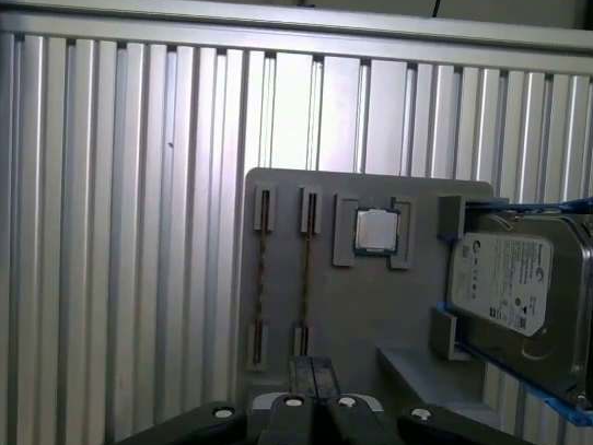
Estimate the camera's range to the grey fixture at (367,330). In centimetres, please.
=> 35.9 cm
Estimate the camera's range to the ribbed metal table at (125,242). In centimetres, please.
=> 34.6 cm
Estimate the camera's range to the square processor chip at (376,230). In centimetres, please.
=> 34.6 cm
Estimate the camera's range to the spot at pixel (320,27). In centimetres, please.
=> 35.7 cm
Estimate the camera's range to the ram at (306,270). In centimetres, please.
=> 35.0 cm
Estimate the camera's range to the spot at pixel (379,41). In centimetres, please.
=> 36.1 cm
